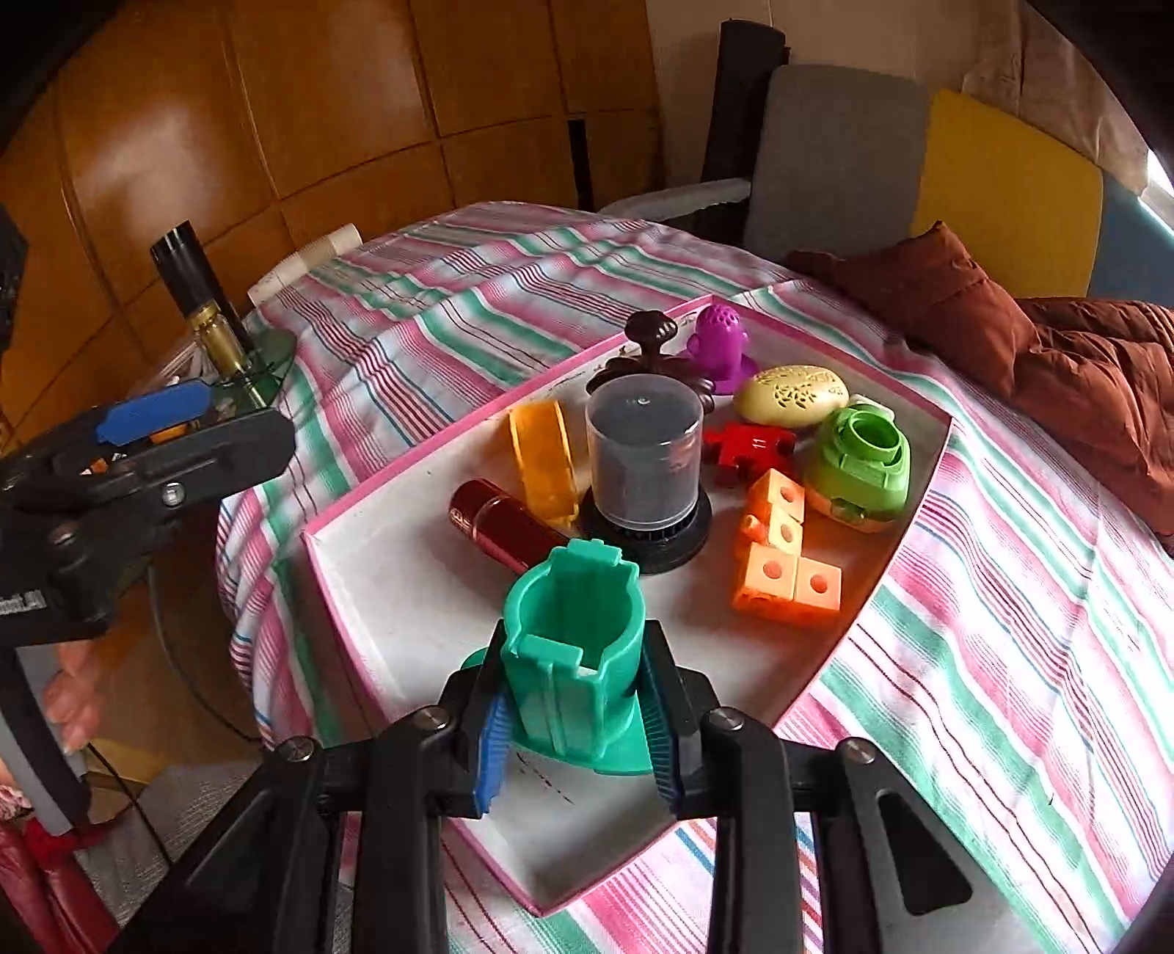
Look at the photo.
Find the distance between the teal cup and the camera. (in millimetres)
81 mm

40 mm: is the teal cup wider than that?
nope

How much distance lies between the pink-rimmed tray @ (x=852, y=572) and the teal cup @ (x=569, y=654), point to point in millimetres?
149 mm

